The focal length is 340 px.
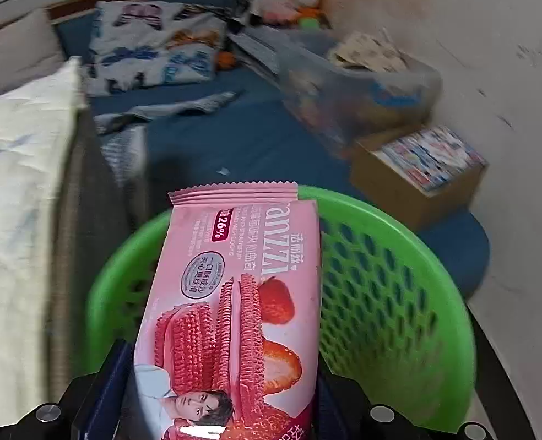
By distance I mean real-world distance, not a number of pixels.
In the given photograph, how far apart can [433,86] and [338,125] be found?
27.8 cm

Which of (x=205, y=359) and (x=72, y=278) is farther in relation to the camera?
(x=72, y=278)

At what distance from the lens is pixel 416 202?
62.0cm

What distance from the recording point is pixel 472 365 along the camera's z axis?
18.2 centimetres

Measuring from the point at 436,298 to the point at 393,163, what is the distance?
50.6cm

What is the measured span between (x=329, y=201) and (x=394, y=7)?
84.2cm

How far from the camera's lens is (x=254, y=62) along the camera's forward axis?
1.301 meters

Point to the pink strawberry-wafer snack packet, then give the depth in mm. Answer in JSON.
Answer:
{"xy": [238, 340], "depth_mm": 95}

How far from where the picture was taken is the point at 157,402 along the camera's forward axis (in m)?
0.084

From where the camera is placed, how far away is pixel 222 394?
3.31 inches

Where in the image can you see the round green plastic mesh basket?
(392,291)

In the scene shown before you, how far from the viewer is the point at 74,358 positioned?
6.21 inches

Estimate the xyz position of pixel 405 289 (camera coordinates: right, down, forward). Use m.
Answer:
(0.117, 0.056, 0.273)

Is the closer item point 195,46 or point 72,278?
point 72,278

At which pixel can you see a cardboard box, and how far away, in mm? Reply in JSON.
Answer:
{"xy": [419, 169], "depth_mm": 687}

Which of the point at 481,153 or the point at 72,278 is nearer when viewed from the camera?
the point at 72,278

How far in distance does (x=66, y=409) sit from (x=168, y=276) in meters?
0.061

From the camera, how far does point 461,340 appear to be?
0.649ft

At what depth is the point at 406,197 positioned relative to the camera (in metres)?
0.638

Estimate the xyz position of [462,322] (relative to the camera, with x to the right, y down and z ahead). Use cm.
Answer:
(13.9, 6.6, 20.7)
